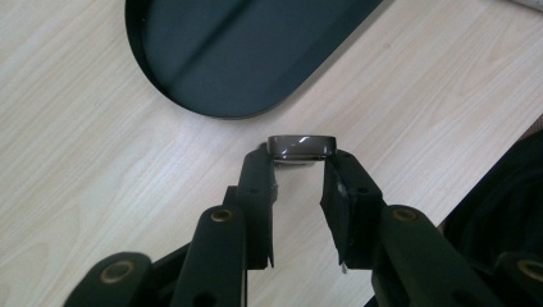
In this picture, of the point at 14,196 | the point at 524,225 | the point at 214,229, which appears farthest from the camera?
the point at 524,225

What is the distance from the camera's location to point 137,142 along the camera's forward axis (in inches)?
9.45

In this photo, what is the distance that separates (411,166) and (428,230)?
0.688 feet

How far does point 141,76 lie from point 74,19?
72 millimetres

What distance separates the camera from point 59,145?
0.237 m

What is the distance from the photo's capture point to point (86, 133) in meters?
0.238

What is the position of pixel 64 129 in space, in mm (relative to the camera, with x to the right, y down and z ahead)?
(-178, -21, 236)

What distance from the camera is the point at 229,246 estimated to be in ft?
0.201

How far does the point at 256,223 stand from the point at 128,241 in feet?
0.706

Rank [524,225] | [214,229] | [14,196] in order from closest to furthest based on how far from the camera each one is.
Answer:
[214,229] < [14,196] < [524,225]

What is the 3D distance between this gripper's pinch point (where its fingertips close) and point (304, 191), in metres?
0.141

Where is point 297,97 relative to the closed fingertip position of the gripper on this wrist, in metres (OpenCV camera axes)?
(0.013, -0.057, 0.133)

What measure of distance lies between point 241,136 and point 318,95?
77 mm

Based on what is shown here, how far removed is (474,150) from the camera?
0.256 m

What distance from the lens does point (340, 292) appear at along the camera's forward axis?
0.839ft

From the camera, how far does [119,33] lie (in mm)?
236

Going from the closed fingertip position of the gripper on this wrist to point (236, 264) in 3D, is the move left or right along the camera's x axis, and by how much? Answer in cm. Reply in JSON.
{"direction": "left", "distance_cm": 1.7}

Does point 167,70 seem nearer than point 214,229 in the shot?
No

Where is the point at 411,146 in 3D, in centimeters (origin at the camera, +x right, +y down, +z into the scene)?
(12.8, -0.7, 25.4)

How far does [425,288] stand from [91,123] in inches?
10.50

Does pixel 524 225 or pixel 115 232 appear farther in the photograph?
pixel 524 225

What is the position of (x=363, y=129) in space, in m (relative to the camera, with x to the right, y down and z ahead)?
(0.082, -0.022, 0.251)

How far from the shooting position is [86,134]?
0.238 metres

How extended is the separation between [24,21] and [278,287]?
31.6cm

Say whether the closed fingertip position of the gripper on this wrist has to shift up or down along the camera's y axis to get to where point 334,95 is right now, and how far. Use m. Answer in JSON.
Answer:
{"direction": "up", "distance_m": 0.060}

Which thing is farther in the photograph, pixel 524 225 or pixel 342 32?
pixel 524 225

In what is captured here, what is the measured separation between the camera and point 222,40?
23.9cm
